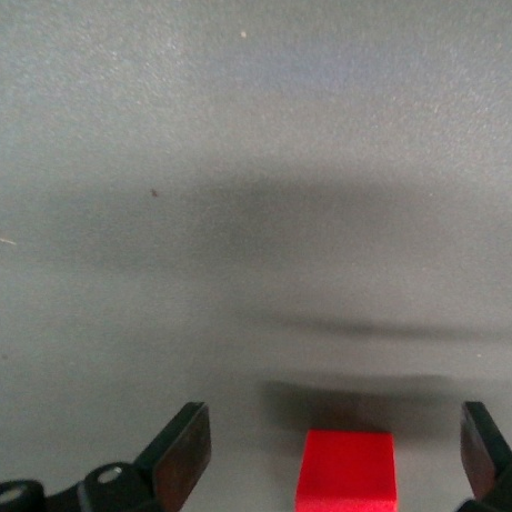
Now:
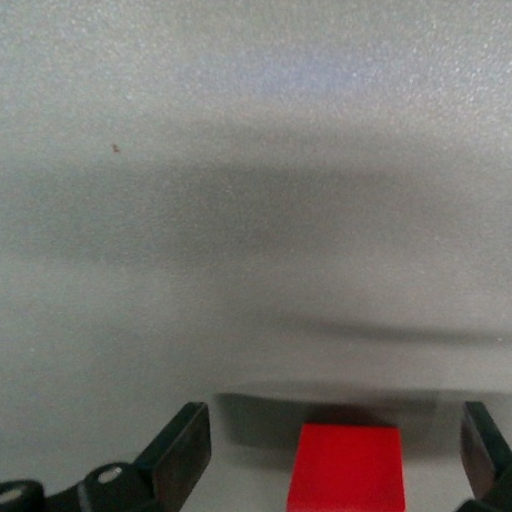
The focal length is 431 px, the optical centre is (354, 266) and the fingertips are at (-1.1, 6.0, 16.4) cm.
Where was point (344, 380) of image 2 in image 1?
[347, 375]
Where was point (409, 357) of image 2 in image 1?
[406, 352]
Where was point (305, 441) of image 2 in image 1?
[310, 445]
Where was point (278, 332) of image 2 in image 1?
[286, 332]
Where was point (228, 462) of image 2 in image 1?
[238, 458]
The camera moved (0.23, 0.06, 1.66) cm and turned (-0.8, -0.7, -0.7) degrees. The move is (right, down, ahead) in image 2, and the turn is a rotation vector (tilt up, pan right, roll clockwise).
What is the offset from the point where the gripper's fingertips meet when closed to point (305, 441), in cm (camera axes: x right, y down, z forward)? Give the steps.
Same point in image 1: (310, 445)
Lens distortion: small
Without the rotation = (310, 445) rotated by (0.8, 0.7, 0.7) degrees = (313, 437)
Disparity in x = 313 - 305 = 8 px, too small to triangulate
Depth: about 14.4 cm
Right of the camera = (x - centre x) * depth / focal length = (305 - 354) * 14.4 / 431 = -1.6 cm
Down from the camera = (y - centre y) * depth / focal length = (441 - 266) * 14.4 / 431 = 5.8 cm
From the fingertips = (right, down, depth) - fingertips = (-1.6, 5.8, 14.4) - (-1.1, 6.0, 16.4) = (-0.5, -0.2, -2.0) cm
Between the fingers? yes
